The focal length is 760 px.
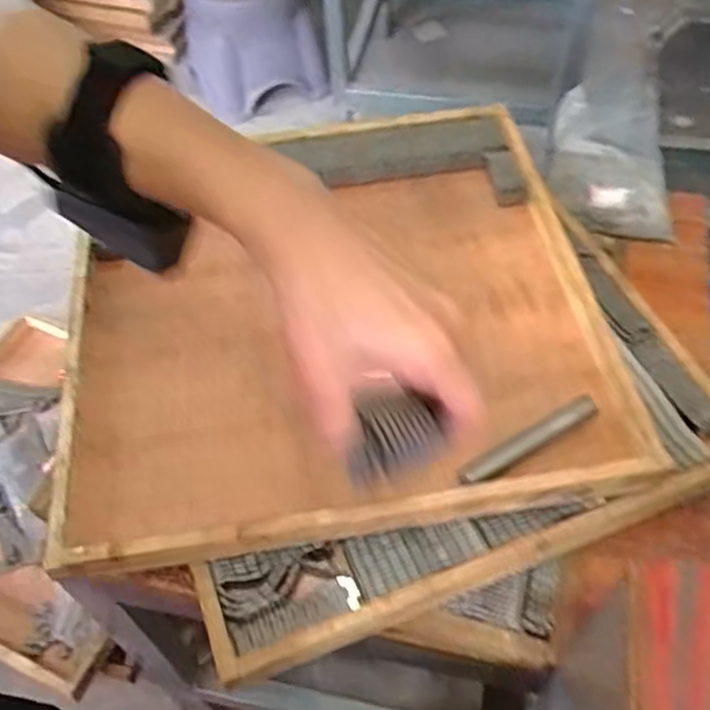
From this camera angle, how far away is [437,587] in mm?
485

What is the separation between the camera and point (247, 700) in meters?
0.826

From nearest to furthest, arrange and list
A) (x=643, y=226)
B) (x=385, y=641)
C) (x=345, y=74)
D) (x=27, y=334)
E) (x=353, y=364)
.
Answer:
(x=353, y=364) → (x=385, y=641) → (x=643, y=226) → (x=27, y=334) → (x=345, y=74)

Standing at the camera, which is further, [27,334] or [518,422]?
[27,334]

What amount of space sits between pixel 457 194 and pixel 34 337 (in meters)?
0.690

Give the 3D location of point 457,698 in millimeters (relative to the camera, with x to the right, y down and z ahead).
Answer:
(128, 430, 947)

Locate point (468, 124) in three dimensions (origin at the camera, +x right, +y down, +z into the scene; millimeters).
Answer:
(106, -217, 710)

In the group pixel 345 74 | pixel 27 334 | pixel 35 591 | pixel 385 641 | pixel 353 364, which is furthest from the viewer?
pixel 345 74

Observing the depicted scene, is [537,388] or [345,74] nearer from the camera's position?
[537,388]

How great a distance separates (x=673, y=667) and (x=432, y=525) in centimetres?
21.7

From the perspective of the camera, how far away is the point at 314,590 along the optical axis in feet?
1.657

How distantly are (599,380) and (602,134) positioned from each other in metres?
0.312

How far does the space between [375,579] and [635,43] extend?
1.669 ft

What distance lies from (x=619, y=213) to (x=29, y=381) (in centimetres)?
79.6

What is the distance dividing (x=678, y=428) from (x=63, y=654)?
2.155 ft

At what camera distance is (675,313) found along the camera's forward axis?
0.689 metres

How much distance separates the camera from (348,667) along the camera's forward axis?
38.16 inches

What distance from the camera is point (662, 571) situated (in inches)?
12.09

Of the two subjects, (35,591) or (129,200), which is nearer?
(129,200)

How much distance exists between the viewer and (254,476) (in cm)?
51.9

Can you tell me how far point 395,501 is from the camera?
47.8 cm

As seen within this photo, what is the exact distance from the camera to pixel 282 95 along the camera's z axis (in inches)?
71.13

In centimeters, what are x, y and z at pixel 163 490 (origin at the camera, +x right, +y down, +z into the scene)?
(-13.3, 9.3, 52.3)
